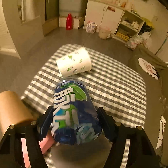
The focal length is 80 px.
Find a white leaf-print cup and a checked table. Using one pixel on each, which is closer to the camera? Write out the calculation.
White leaf-print cup: at (74, 63), depth ≈ 18.8 cm
Checked table: at (117, 82), depth ≈ 23.8 cm
Depths: 18.8 < 23.8
Closer to the camera: white leaf-print cup
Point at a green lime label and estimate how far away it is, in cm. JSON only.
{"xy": [79, 93], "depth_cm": 11.3}
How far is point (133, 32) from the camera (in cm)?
112.2
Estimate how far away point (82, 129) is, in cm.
7.3
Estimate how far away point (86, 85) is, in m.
0.22
